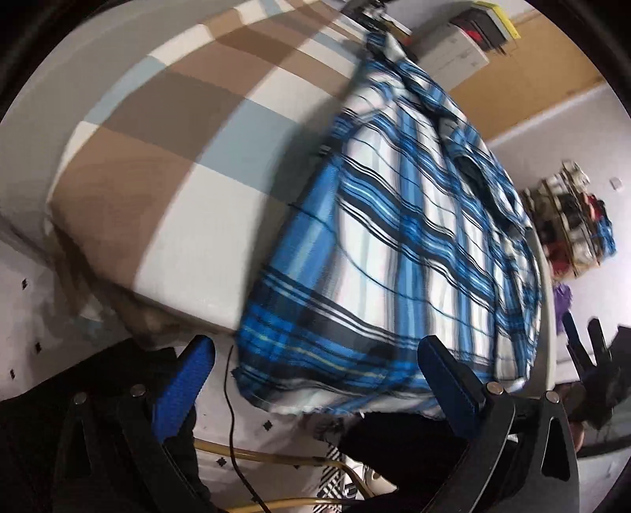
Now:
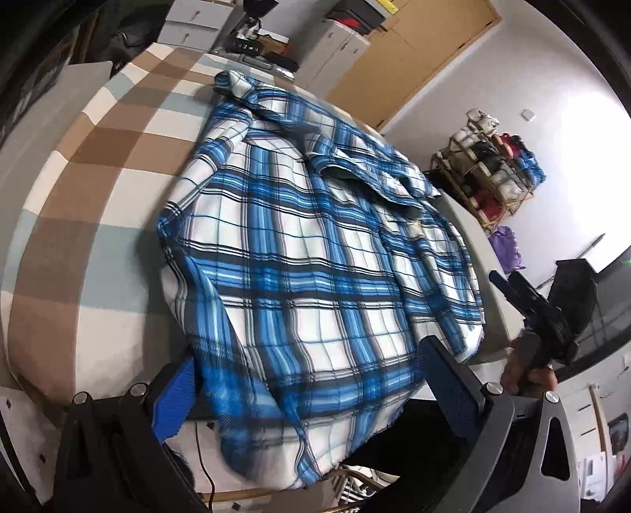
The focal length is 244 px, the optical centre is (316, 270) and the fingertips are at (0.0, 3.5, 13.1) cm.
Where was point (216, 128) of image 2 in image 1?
[377, 75]
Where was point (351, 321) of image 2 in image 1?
[463, 305]
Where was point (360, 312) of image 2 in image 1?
[468, 300]
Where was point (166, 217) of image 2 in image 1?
[347, 121]
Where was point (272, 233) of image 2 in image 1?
[418, 189]
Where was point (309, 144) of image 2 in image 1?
[447, 129]
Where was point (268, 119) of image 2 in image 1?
[414, 91]
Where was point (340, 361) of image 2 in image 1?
[450, 340]
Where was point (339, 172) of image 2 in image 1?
[467, 166]
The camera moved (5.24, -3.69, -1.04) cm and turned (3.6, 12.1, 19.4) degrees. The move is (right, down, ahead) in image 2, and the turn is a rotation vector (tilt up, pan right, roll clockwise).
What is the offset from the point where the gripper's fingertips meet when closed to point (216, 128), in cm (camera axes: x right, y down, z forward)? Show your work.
Match in image 1: (377, 75)
Lens distortion: too large to triangulate
Estimated depth ≈ 19.7 cm
Right of the camera ≈ -9.9 cm
Down from the camera ≈ -14.1 cm
Offset = (right, down, depth) − fingertips = (-9.9, -14.1, 19.7) − (0.0, 3.5, 13.1) = (-9.9, -17.6, 6.6) cm
Between the fingers? no
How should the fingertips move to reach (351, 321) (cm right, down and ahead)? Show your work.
Match in image 1: (463, 305)
Lens distortion: too large to triangulate
Estimated depth ≈ 18.9 cm
Right of the camera ≈ 2.9 cm
Down from the camera ≈ 4.0 cm
Offset = (right, down, depth) − fingertips = (2.9, 4.0, 18.9) − (0.0, 3.5, 13.1) = (2.9, 0.5, 5.8) cm
Between the fingers? no
